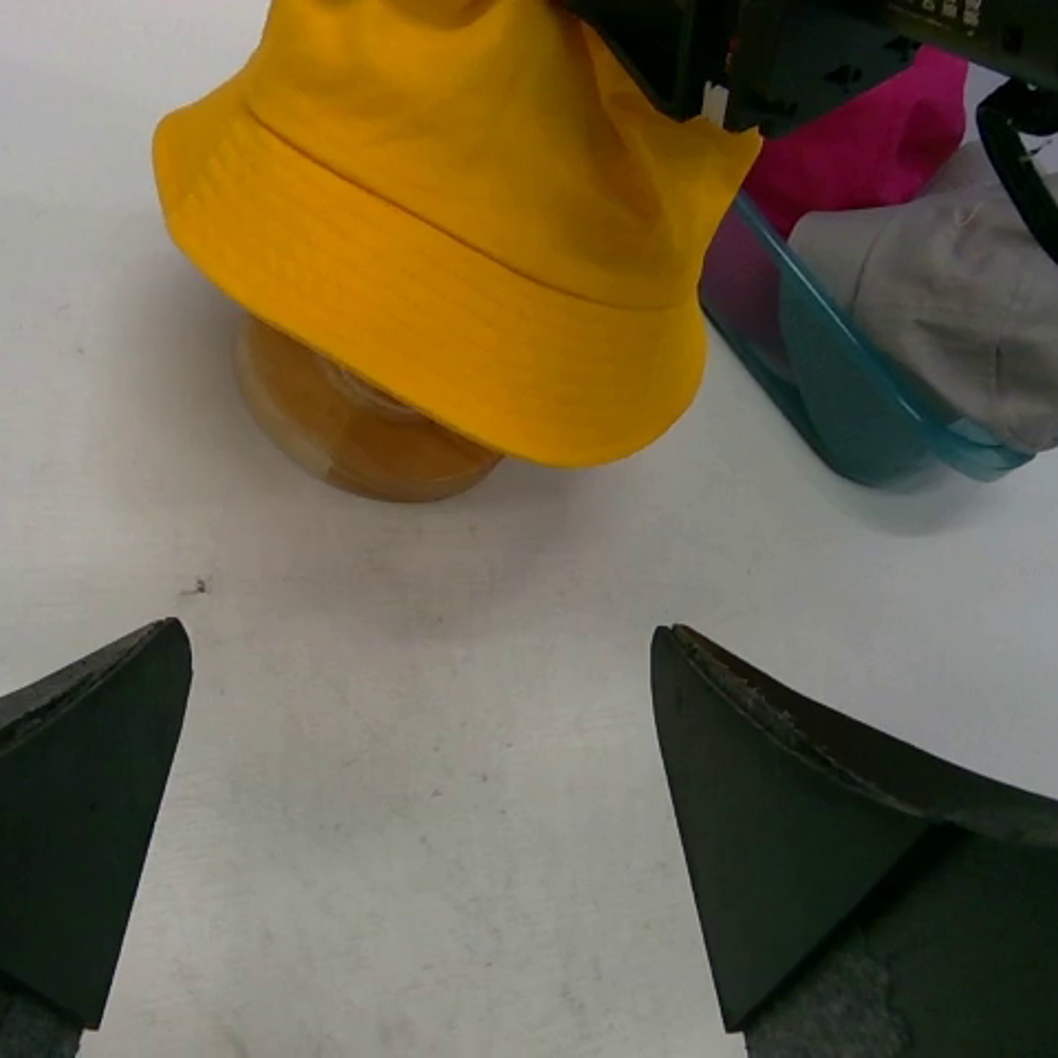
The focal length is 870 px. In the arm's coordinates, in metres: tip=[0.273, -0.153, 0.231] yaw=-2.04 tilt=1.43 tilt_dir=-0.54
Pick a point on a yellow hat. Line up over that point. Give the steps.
Yellow hat: pixel (457, 243)
Going straight down, the gripper lands at: (206, 850)
Offset right in the image ≈ 0.028 m
Offset up in the image ≈ 0.166 m
Image right, in the arm's axes = (cos(yaw), sin(yaw)) = (cos(-2.04), sin(-2.04)) = (-0.452, -0.892)
Image up, in the arm's axes = (-sin(yaw), cos(yaw)) = (0.892, -0.452)
Move = offset right * image right + offset up * image up = 0.028 * (-0.452, -0.892) + 0.166 * (0.892, -0.452) = (0.135, -0.100) m
Target = tip + move = (0.273, -0.153) + (0.135, -0.100) = (0.408, -0.253) m
Length of the move = sqrt(0.135^2 + (-0.100)^2) = 0.168 m
Lined up to begin with (within 0.02 m)? 0.168 >= 0.02, so no
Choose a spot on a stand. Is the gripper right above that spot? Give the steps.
Stand: pixel (351, 441)
Going straight down, the gripper lands at: (206, 850)
Offset right in the image ≈ 0.035 m
Offset up in the image ≈ 0.180 m
Image right, in the arm's axes = (cos(yaw), sin(yaw)) = (cos(-2.04), sin(-2.04)) = (-0.452, -0.892)
Image up, in the arm's axes = (-sin(yaw), cos(yaw)) = (0.892, -0.452)
Move = offset right * image right + offset up * image up = 0.035 * (-0.452, -0.892) + 0.180 * (0.892, -0.452) = (0.145, -0.113) m
Target = tip + move = (0.273, -0.153) + (0.145, -0.113) = (0.418, -0.266) m
Length of the move = sqrt(0.145^2 + (-0.113)^2) = 0.184 m
Lined up (within 0.02 m)? 0.184 >= 0.02, so no
